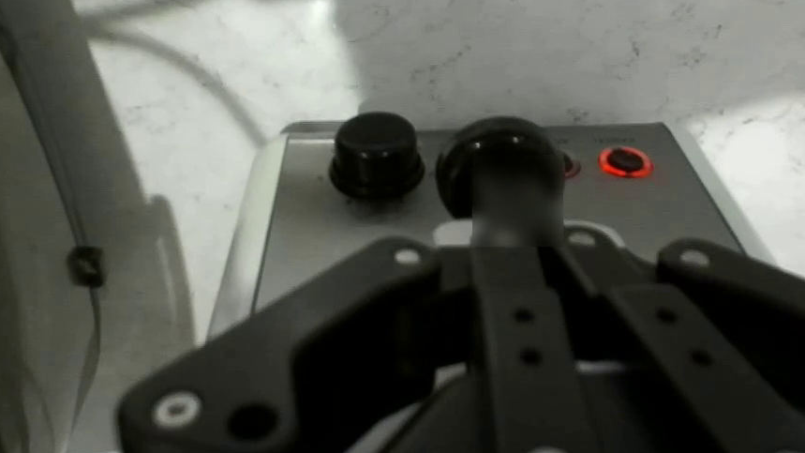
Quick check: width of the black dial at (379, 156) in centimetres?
2.7
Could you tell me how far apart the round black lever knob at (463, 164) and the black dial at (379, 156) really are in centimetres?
3.5
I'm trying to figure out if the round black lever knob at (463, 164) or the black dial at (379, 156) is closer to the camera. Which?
round black lever knob
